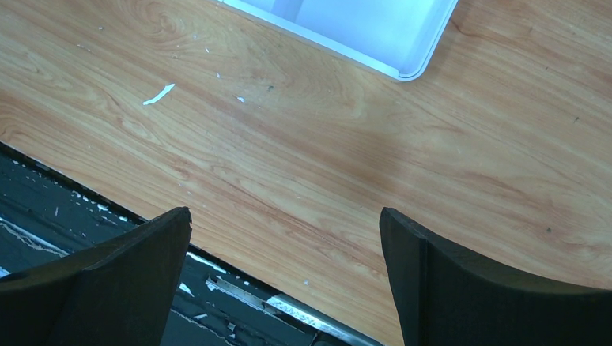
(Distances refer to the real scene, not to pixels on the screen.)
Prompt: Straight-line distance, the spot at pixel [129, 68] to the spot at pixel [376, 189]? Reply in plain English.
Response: Straight-line distance, the spot at pixel [129, 68] to the spot at pixel [376, 189]: 22.7 cm.

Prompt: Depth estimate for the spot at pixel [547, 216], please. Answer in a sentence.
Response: Looking through the camera, the spot at pixel [547, 216] is about 25.2 cm away.

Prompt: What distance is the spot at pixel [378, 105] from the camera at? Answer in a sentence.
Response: In camera coordinates, the spot at pixel [378, 105] has a depth of 25.4 cm.

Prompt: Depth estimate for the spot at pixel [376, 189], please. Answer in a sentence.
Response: The distance between the camera and the spot at pixel [376, 189] comes out to 26.7 cm.

